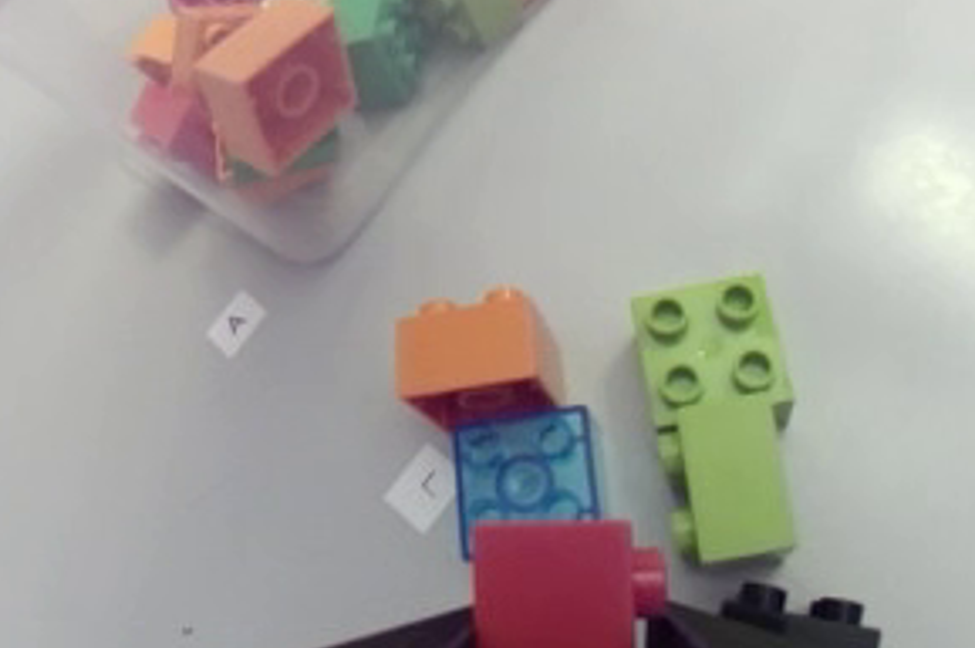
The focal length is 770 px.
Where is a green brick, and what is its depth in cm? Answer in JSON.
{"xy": [706, 325], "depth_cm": 16.8}
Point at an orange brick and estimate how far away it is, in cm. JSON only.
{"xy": [474, 352], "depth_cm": 16.3}
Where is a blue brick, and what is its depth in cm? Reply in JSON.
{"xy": [524, 457], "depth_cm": 16.7}
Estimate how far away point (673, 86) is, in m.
0.210
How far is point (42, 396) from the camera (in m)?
0.229
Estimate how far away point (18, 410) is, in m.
0.231
